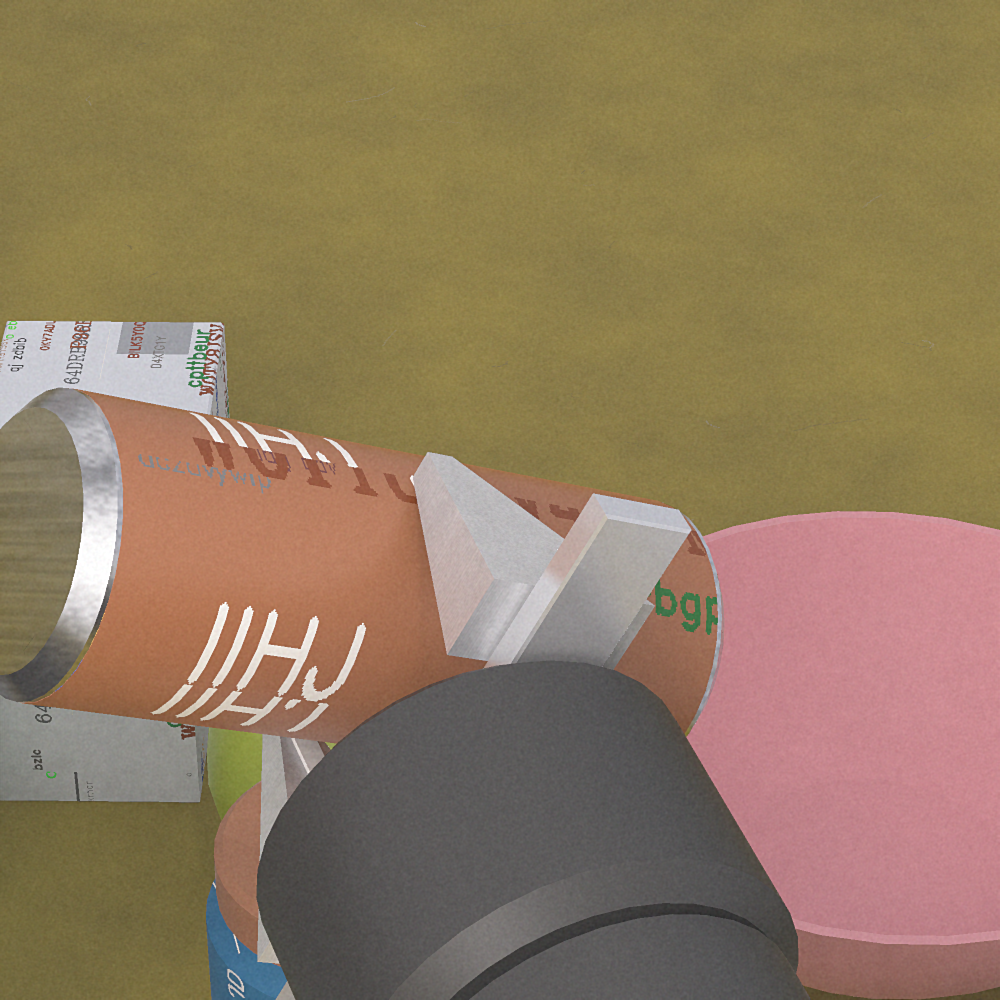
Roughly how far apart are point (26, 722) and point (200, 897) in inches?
2.62

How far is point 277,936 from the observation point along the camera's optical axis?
20.14 inches

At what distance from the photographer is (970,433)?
1012mm

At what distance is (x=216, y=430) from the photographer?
1.769 feet

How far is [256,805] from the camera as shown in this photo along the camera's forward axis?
704 millimetres

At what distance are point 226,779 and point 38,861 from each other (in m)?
0.074

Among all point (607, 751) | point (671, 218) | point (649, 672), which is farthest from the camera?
point (671, 218)

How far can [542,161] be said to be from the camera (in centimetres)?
115.3

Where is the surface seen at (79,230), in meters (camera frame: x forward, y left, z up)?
(1.113, 0.146, 0.093)

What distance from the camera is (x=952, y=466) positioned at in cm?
99.8

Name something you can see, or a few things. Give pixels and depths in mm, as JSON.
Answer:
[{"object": "can", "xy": [259, 573], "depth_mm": 529}]

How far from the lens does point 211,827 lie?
86.0 cm

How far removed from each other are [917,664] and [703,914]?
0.407 m

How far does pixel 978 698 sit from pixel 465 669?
348mm

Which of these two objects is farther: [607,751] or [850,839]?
[850,839]

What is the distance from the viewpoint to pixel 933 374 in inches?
40.94

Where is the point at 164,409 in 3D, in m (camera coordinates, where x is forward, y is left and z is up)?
(0.539, 0.056, 0.015)

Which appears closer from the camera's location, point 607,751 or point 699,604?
point 607,751
